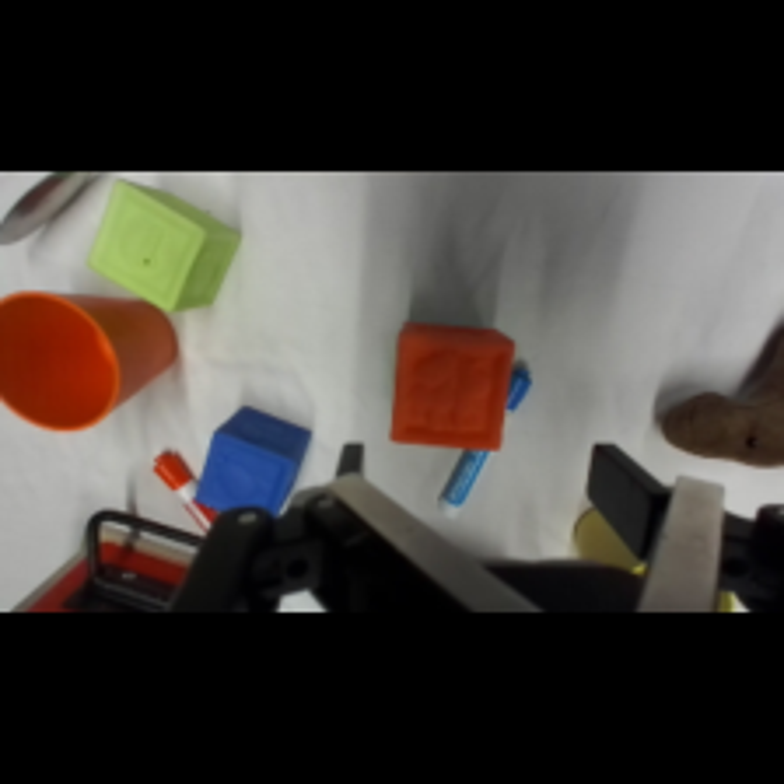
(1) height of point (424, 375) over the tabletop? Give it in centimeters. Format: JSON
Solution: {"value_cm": 7.6}
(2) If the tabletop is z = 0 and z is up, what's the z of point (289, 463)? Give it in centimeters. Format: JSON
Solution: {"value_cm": 4.7}
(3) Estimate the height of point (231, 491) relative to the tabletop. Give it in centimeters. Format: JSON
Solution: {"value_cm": 4.6}
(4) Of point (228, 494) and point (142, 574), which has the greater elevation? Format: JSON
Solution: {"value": "point (228, 494)"}
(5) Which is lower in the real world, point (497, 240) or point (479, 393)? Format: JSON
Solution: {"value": "point (497, 240)"}
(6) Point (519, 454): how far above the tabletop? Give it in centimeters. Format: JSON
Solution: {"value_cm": 0.0}
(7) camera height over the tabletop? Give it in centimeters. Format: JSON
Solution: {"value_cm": 29.5}
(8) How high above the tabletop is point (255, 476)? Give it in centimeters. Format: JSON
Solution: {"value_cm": 4.6}
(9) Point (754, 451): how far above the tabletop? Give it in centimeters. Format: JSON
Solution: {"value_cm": 6.4}
